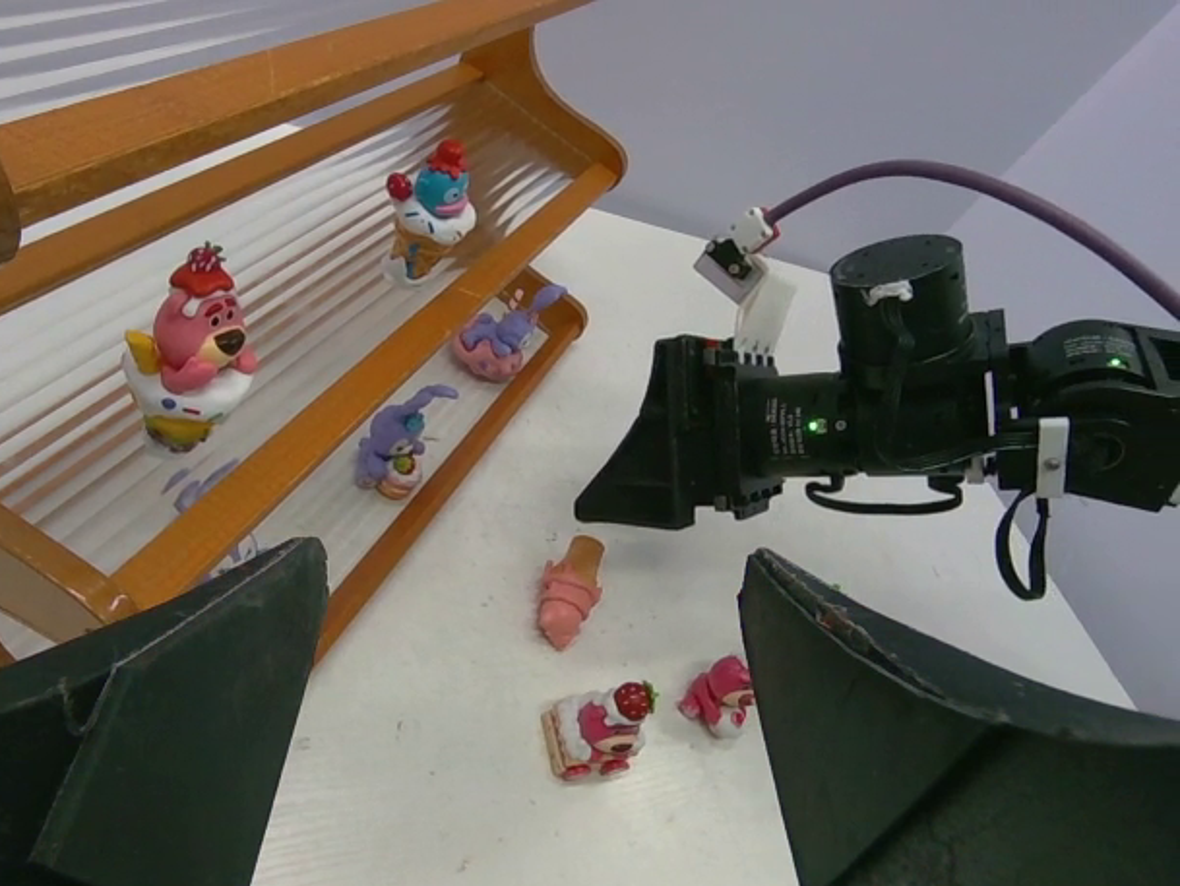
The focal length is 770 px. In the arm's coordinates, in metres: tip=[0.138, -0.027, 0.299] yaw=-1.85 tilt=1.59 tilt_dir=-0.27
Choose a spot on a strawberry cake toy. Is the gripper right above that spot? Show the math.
Strawberry cake toy: pixel (186, 373)
Spot straight below the gripper: (268, 876)
Offset right in the picture ≈ -0.086 m
Offset up in the picture ≈ 0.100 m
Picture right, in the arm's axes = (cos(yaw), sin(yaw)) = (cos(-1.85), sin(-1.85)) = (-0.276, -0.961)
Picture up, in the arm's axes = (-sin(yaw), cos(yaw)) = (0.961, -0.276)
Move = offset right × picture right + offset up × picture up = -0.086 × (-0.276, -0.961) + 0.100 × (0.961, -0.276) = (0.120, 0.055) m
Goal = tip + move = (0.138, -0.027) + (0.120, 0.055) = (0.258, 0.028) m
Length of the move = √(0.120² + 0.055²) = 0.132 m
Lined up (within 0.02 m)? 0.132 ≥ 0.02, so no
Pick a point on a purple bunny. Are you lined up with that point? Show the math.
Purple bunny: pixel (398, 425)
Spot straight below the gripper: (268, 876)
Offset right in the picture ≈ 0.007 m
Offset up in the picture ≈ 0.242 m
Picture right, in the arm's axes = (cos(yaw), sin(yaw)) = (cos(-1.85), sin(-1.85)) = (-0.276, -0.961)
Picture up, in the arm's axes = (-sin(yaw), cos(yaw)) = (0.961, -0.276)
Move = offset right × picture right + offset up × picture up = 0.007 × (-0.276, -0.961) + 0.242 × (0.961, -0.276) = (0.231, -0.074) m
Goal = tip + move = (0.138, -0.027) + (0.231, -0.074) = (0.369, -0.101) m
Length of the move = √(0.231² + (-0.074)²) = 0.243 m
Lined up (within 0.02 m)? 0.243 ≥ 0.02, so no
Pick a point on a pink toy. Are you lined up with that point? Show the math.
Pink toy: pixel (717, 698)
Spot straight below the gripper: (268, 876)
Offset right in the picture ≈ 0.248 m
Offset up in the picture ≈ 0.127 m
Picture right, in the arm's axes = (cos(yaw), sin(yaw)) = (cos(-1.85), sin(-1.85)) = (-0.276, -0.961)
Picture up, in the arm's axes = (-sin(yaw), cos(yaw)) = (0.961, -0.276)
Move = offset right × picture right + offset up × picture up = 0.248 × (-0.276, -0.961) + 0.127 × (0.961, -0.276) = (0.054, -0.273) m
Goal = tip + move = (0.138, -0.027) + (0.054, -0.273) = (0.192, -0.300) m
Length of the move = √(0.054² + (-0.273)²) = 0.278 m
Lined up (within 0.02 m)? 0.278 ≥ 0.02, so no
